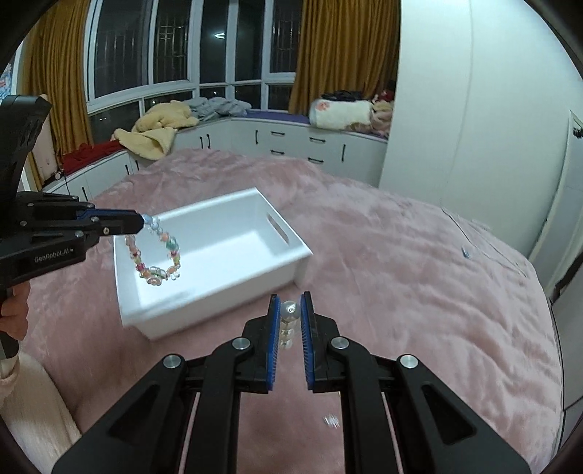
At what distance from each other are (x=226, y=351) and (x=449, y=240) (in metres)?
0.64

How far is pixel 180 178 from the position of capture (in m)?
0.76

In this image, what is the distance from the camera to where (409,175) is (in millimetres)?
1089

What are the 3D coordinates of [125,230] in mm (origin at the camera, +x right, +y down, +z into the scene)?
(-137, -10, 147)

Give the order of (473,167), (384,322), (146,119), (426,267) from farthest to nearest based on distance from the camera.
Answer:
(146,119) > (473,167) > (426,267) > (384,322)

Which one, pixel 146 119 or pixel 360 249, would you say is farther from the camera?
pixel 146 119

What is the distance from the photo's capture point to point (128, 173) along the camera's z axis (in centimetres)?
117.6

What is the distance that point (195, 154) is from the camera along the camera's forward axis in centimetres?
94.4

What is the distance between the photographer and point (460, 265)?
1.436ft

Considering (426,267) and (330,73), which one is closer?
(426,267)

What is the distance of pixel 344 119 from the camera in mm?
1353

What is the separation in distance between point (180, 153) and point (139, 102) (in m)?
1.29

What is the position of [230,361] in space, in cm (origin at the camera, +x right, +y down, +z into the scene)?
(-2.0, 3.9, 6.4)

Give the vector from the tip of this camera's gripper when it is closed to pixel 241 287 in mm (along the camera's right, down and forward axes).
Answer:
(-74, 28, 185)

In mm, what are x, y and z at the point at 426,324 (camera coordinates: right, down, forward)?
(250, 152, 340)

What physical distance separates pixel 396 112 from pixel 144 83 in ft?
6.99

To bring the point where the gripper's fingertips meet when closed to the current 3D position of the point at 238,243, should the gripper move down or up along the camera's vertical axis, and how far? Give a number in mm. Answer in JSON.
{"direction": "up", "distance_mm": 35}

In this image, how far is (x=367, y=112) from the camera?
1.28 m

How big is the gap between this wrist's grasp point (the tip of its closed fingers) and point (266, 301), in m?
0.26

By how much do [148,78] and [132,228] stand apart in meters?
2.29

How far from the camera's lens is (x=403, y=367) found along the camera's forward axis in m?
0.06

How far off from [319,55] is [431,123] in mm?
1314

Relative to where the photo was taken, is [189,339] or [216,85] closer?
[189,339]

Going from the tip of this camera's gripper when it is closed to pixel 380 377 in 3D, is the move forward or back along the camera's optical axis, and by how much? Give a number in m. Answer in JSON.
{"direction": "back", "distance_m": 0.070}

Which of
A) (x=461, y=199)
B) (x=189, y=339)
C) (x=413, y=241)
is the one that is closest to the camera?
(x=189, y=339)

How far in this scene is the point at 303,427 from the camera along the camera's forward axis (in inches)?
8.68

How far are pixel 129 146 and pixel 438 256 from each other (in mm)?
1703
